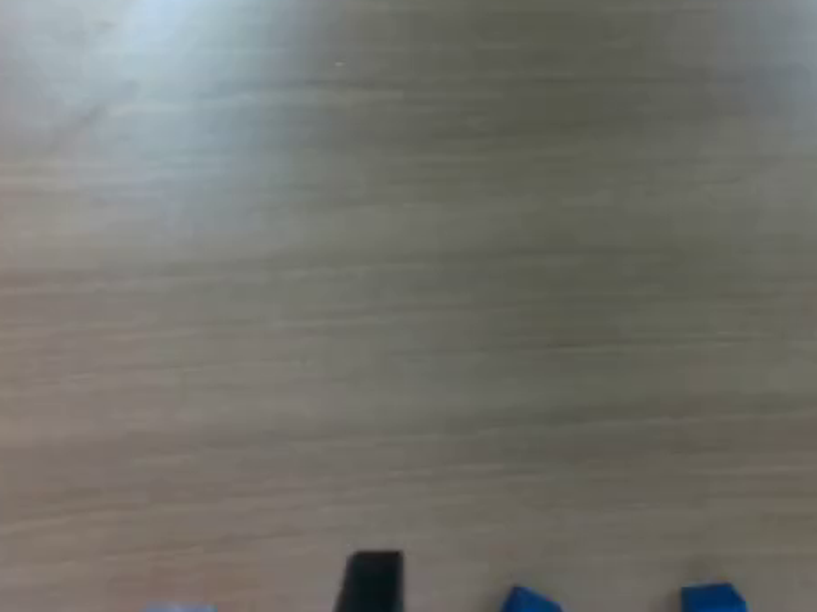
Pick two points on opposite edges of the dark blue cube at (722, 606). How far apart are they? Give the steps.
Real span ~ 3.0 cm
Endpoints: (682, 606), (744, 606)
Span in the image = 744 - 682 = 62 px
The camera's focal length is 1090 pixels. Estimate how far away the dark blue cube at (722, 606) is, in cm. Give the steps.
Distance = focal length * real span / span in the image = 1090 * 3.0 / 62 = 52.7 cm
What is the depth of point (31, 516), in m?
0.494
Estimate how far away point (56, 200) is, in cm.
48.4
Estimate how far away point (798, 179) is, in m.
0.529
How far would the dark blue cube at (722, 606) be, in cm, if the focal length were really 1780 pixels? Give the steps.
Distance = focal length * real span / span in the image = 1780 * 3.0 / 62 = 86.1 cm
